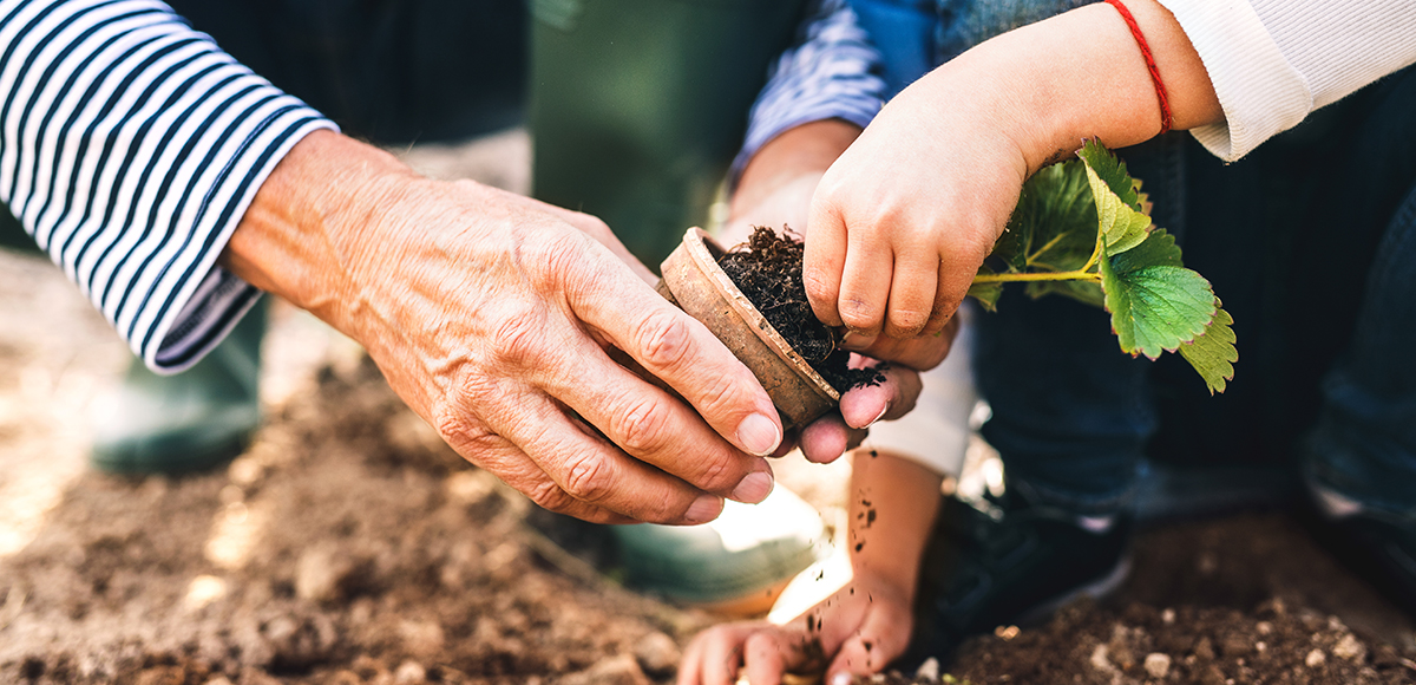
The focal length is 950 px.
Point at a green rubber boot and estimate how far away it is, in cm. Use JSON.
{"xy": [184, 410], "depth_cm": 59.9}
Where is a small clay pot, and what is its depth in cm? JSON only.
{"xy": [743, 330], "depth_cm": 31.3}
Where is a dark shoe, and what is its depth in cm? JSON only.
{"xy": [1011, 567], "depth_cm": 46.0}
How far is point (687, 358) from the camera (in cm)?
30.3
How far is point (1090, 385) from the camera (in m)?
0.46
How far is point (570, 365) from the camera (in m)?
0.31
